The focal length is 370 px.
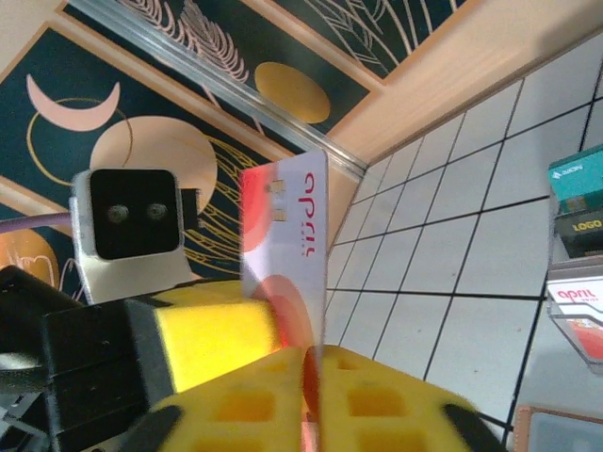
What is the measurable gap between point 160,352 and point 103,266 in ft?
0.25

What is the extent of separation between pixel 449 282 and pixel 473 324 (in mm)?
66

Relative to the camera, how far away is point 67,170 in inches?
28.61

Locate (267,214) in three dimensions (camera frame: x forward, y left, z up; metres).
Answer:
(0.111, 0.010, 0.005)

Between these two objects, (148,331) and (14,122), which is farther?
(14,122)

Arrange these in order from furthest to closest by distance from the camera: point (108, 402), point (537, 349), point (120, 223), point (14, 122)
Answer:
point (14, 122) → point (537, 349) → point (120, 223) → point (108, 402)

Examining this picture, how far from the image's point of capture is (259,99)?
84.3 centimetres

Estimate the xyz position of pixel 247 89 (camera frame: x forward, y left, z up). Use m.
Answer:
(0.834, 0.121, 0.315)

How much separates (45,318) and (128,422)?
53mm

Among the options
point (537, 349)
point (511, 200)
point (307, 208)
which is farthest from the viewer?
point (511, 200)

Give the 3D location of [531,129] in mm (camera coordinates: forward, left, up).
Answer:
(402, -252, 110)

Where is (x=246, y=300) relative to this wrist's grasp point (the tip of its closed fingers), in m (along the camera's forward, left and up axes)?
(0.025, 0.019, 0.012)

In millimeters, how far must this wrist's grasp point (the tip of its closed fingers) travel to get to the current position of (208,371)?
36

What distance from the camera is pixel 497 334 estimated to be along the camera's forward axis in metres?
0.31

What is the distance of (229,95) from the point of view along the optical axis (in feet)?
2.75

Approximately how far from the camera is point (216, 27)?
70.4 cm

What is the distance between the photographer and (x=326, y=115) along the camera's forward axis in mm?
801

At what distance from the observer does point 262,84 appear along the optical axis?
0.80 m

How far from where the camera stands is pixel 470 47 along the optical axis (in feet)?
1.65

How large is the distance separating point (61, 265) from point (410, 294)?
615mm

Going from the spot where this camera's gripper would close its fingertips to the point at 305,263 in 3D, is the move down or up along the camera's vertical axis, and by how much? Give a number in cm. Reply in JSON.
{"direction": "up", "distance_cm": 2.6}

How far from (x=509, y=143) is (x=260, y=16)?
1.494 feet

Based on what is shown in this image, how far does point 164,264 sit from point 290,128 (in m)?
0.73

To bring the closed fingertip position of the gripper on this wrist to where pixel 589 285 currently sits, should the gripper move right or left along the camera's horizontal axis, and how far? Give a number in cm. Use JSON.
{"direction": "right", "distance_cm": 16.0}

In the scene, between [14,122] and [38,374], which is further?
[14,122]

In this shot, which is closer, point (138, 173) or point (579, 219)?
point (138, 173)

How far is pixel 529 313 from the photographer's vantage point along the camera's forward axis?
0.29 meters
